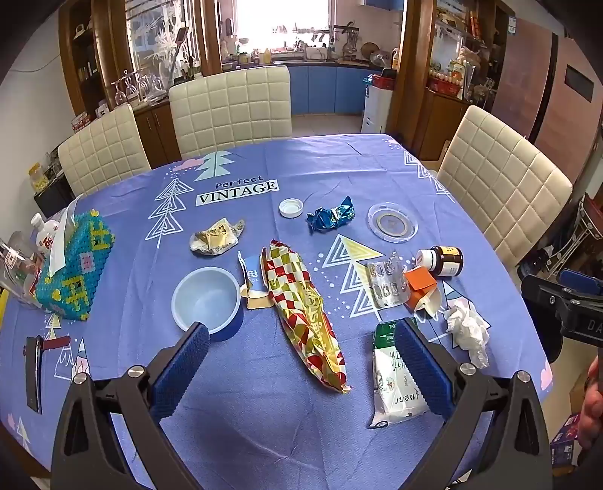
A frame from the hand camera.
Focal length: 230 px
In reality, the yellow wrapper at (306,325) is 52 mm wide.
